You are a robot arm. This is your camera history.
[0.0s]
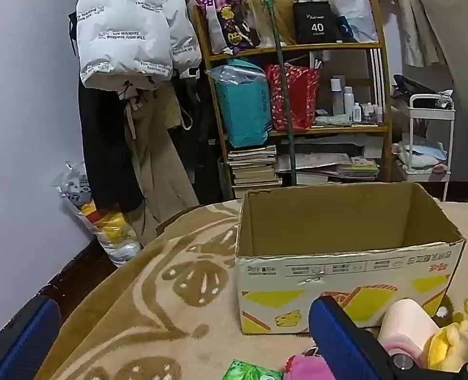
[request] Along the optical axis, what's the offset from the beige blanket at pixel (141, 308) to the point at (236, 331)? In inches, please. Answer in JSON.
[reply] {"value_in": -2.6}
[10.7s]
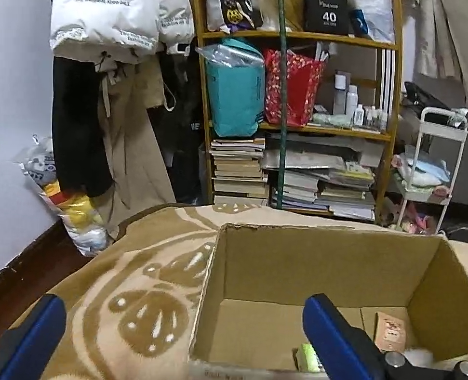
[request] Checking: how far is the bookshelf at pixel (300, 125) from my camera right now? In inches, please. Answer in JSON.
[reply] {"value_in": 39.3}
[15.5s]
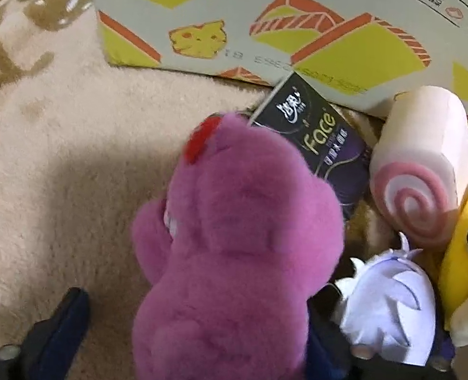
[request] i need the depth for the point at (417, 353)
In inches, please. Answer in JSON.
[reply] {"value_in": 3.3}
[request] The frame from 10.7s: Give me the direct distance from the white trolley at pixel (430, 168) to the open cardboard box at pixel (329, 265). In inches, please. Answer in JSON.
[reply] {"value_in": 33.9}
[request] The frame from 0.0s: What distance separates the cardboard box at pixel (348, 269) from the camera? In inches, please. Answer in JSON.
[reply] {"value_in": 9.9}
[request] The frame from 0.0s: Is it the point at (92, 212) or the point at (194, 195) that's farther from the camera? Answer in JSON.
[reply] {"value": "point at (194, 195)"}
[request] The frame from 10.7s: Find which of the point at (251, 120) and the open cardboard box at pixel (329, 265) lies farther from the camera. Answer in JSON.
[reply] {"value": "point at (251, 120)"}
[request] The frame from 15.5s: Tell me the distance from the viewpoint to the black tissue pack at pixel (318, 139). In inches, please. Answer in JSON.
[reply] {"value_in": 5.2}
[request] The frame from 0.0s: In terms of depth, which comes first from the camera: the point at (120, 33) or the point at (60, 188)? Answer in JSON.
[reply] {"value": "point at (120, 33)"}
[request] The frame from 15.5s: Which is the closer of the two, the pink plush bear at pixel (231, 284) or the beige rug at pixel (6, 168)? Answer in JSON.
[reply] {"value": "pink plush bear"}
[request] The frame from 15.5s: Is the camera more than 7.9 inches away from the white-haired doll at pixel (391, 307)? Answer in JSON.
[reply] {"value": false}
